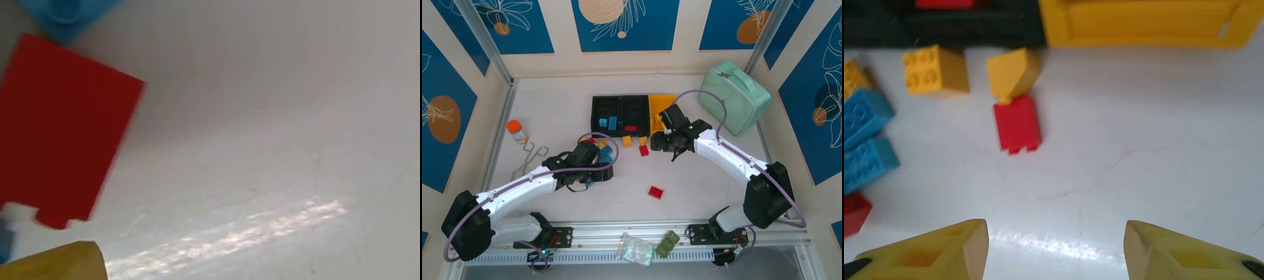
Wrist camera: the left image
What distance along the pointing axis separates the jaws from the red block at (x=52, y=130)? Answer in millimeters. Number only.
Answer:
30
how far is the red block at (x=52, y=130) off the gripper line vertically in the hand cam
Answer in millimeters.
Answer:
up: 12
State whether the red block at (x=52, y=130) appears left or right of the gripper.
Answer:
left
